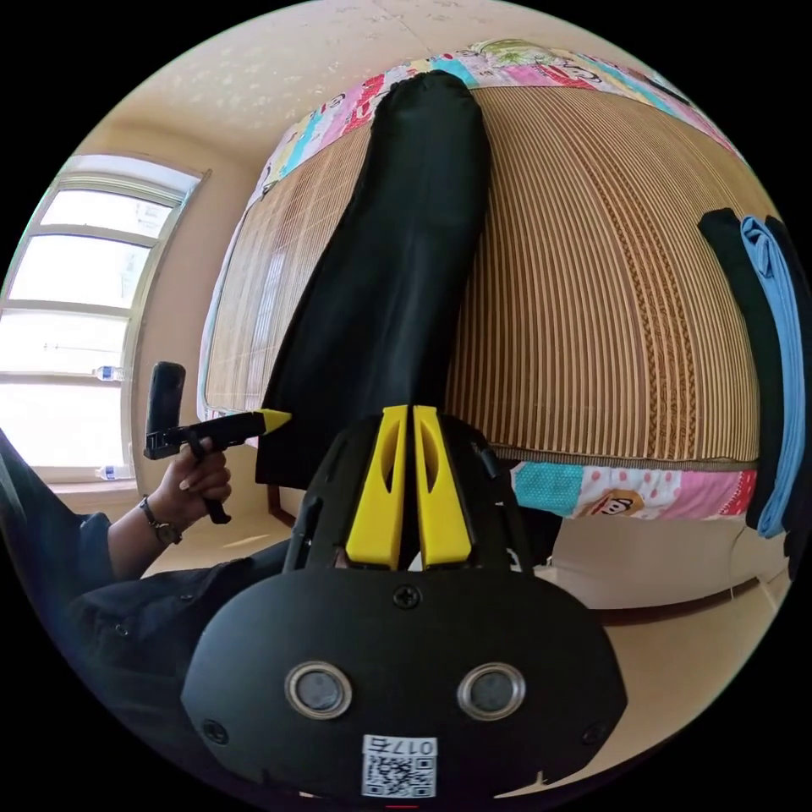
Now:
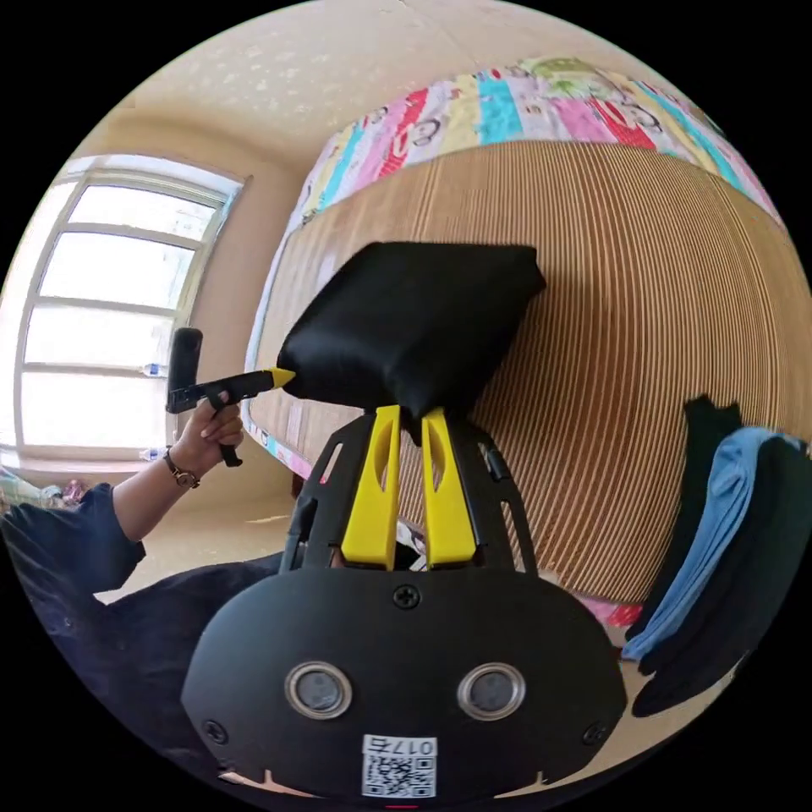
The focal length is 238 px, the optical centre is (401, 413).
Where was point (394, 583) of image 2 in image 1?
on the gripper
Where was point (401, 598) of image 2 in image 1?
on the gripper
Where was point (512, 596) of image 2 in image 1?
on the gripper
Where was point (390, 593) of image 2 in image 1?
on the gripper
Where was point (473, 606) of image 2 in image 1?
on the gripper
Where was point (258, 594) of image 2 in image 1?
on the gripper
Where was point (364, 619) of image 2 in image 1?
on the gripper
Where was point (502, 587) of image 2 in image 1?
on the gripper
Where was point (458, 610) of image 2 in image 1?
on the gripper
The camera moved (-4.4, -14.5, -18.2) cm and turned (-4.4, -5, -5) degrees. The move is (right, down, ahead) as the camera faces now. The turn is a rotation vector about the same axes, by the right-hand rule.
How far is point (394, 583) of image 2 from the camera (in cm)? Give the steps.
Same point in image 1: it moves with the camera, so can't triangulate
Depth by eye ≈ 4.7 cm
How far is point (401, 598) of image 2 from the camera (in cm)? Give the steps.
Same point in image 1: it moves with the camera, so can't triangulate
Depth by eye ≈ 4.5 cm
